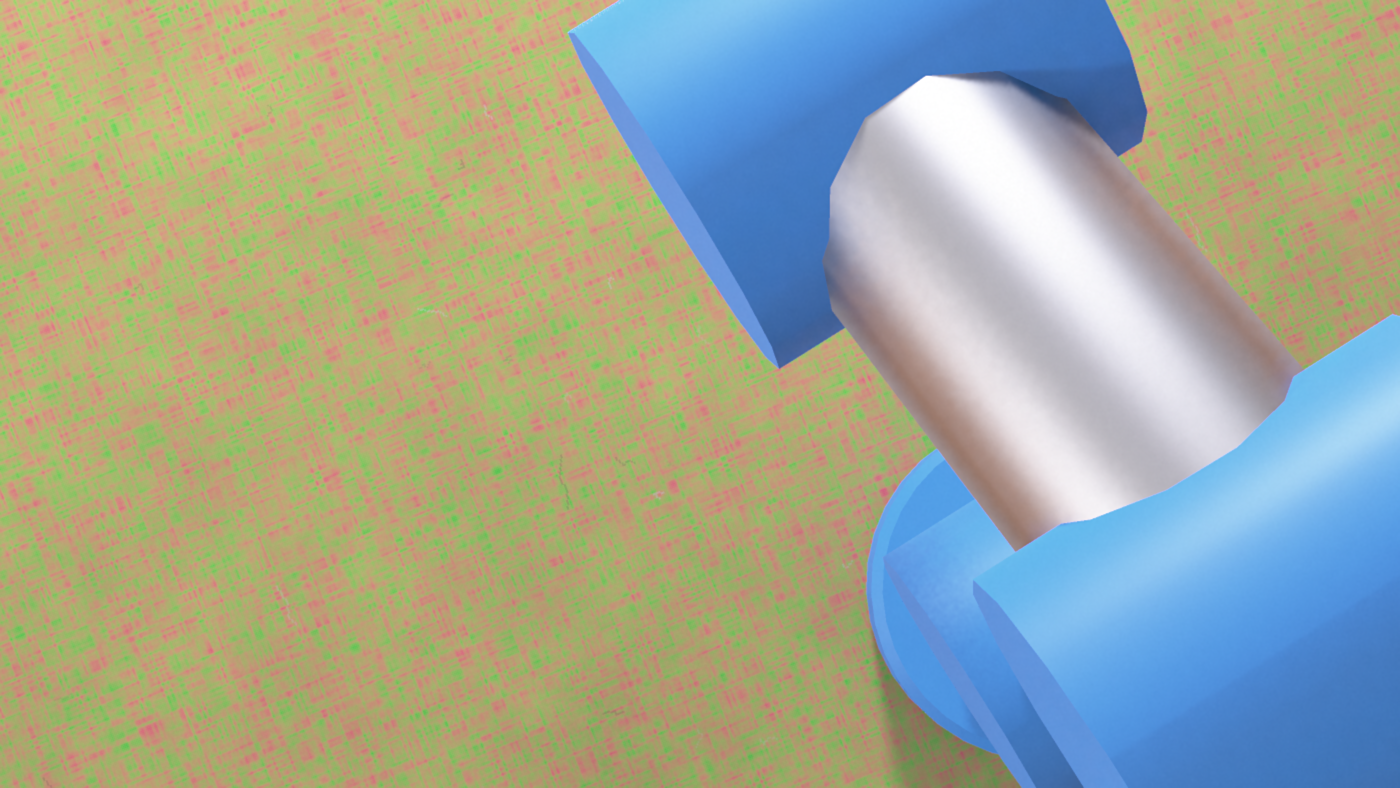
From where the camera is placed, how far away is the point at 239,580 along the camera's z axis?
957 millimetres

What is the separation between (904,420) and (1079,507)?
1.440ft

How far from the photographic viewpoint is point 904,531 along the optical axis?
0.923m

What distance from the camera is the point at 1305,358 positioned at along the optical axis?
0.962 metres

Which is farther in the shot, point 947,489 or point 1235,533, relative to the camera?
point 947,489

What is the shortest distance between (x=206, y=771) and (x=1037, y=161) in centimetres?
52.1

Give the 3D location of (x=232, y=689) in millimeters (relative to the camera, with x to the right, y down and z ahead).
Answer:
(-182, 115, 955)

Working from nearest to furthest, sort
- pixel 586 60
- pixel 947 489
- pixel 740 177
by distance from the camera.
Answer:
pixel 740 177, pixel 586 60, pixel 947 489

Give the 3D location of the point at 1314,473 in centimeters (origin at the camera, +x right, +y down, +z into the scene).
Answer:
(12.4, 1.6, 49.4)

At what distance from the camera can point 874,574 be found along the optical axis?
3.037 ft

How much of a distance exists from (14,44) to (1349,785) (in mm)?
665

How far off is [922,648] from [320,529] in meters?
0.239

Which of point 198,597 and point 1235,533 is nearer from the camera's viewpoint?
point 1235,533

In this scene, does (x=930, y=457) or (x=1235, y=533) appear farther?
(x=930, y=457)

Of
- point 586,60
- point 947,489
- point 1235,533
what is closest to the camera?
point 1235,533

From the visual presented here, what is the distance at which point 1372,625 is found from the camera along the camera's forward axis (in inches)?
18.84

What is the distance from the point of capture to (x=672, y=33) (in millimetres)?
575

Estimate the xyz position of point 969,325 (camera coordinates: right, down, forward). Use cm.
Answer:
(6.0, -1.5, 54.3)

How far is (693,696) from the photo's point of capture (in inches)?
37.60

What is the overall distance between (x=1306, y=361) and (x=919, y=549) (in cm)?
26.7

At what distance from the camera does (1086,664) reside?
48.6 centimetres

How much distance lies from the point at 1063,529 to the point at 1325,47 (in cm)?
50.4

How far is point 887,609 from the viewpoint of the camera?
0.922 m
